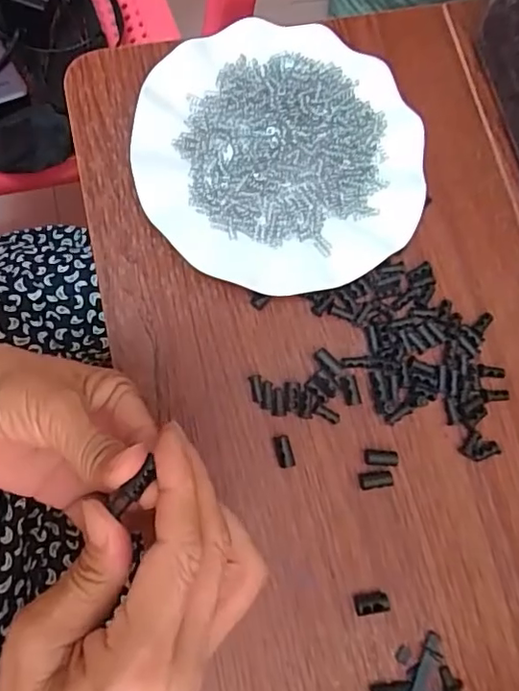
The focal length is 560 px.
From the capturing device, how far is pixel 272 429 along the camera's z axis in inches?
13.96

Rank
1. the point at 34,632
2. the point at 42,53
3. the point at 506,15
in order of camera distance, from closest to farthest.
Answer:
the point at 34,632 < the point at 506,15 < the point at 42,53

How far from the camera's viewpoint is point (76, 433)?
23.6cm

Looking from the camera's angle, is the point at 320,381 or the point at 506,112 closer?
the point at 320,381

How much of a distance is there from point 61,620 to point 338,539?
7.38 inches

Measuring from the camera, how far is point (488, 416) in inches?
14.83

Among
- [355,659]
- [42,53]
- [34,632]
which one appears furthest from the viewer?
[42,53]

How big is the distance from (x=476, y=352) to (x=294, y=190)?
0.509 ft

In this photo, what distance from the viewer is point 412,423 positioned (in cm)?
37.0

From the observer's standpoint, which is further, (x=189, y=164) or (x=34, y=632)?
(x=189, y=164)

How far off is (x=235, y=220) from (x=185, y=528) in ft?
0.679

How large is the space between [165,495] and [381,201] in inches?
9.56

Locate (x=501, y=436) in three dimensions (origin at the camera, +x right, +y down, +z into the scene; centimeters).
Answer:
(14.8, 5.3, 38.0)

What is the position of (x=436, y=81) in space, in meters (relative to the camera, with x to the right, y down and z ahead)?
(0.130, -0.197, 0.417)

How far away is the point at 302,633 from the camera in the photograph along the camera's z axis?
1.132 feet

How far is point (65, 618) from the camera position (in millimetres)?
213

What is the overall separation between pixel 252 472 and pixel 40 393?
15.4cm

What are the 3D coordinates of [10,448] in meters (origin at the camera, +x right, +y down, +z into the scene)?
(-0.121, 0.049, 0.265)

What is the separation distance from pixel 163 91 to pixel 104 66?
55 mm

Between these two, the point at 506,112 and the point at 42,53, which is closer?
the point at 506,112

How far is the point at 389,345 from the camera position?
1.214 ft

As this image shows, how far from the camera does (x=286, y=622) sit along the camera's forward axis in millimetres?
345

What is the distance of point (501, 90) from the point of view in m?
0.403
